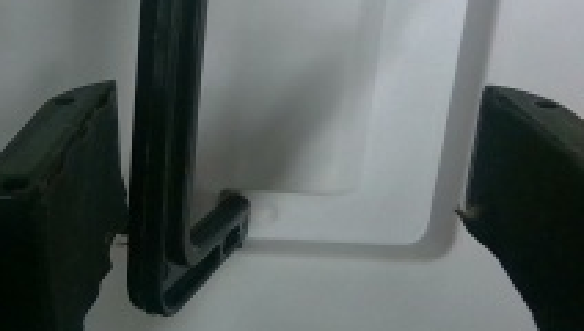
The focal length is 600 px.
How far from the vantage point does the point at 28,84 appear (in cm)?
13.7

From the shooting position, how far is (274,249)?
15.3 centimetres

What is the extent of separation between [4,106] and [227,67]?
5.4cm

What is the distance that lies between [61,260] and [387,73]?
0.311ft

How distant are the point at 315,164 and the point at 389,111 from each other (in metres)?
0.02

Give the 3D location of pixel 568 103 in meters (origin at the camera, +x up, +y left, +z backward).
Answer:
(0.016, -0.069, -0.154)

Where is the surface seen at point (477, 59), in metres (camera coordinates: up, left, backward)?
(0.026, -0.045, -0.148)

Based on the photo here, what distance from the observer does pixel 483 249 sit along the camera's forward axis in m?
0.16

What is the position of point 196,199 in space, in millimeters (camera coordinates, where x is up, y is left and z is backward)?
(-8, 23, -146)

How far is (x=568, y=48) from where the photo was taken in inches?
5.87

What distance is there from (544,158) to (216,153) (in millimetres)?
79

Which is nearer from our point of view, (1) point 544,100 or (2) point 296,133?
(1) point 544,100

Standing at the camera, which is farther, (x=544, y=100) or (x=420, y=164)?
(x=420, y=164)

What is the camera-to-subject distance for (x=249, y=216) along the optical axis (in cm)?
14.7

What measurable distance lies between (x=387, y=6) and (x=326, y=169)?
0.138 feet

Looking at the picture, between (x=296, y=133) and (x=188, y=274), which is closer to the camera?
(x=188, y=274)

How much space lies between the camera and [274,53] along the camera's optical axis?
139 millimetres

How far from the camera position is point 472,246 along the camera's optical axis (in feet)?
0.53

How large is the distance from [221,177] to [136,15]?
0.04 meters

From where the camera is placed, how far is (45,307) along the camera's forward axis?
0.234 ft

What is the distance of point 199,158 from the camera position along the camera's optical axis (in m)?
0.14
